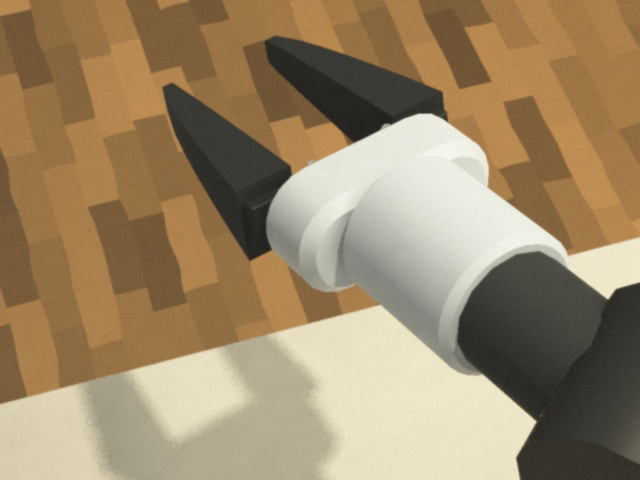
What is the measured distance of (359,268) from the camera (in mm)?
604

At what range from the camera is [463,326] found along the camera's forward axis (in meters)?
0.56

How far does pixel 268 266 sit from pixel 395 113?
1056mm

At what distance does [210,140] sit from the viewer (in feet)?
2.16

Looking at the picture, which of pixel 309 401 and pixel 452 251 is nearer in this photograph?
pixel 452 251

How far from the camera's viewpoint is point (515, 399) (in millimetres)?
556

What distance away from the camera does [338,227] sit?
1.993 ft

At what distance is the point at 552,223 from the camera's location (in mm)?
1730

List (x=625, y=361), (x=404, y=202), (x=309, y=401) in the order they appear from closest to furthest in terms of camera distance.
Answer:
(x=625, y=361), (x=404, y=202), (x=309, y=401)

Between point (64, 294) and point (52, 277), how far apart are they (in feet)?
0.08

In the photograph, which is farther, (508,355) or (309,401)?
(309,401)

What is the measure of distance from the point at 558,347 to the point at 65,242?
4.048 ft

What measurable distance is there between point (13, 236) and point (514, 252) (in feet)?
4.01

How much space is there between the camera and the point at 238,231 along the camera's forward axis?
2.113ft

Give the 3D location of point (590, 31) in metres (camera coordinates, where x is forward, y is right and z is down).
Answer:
(1.892, 0.306, -0.236)

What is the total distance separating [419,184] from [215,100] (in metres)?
1.26

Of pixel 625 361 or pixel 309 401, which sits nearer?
pixel 625 361

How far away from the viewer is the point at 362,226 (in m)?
0.60

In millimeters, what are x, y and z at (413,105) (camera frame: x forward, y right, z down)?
(653, 36, -52)

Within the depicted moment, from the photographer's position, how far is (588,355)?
525 mm

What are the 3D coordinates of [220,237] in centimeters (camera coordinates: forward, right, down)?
(172.3, -10.2, -0.3)

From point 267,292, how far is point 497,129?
0.32m

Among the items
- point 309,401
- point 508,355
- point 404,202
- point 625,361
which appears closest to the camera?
point 625,361
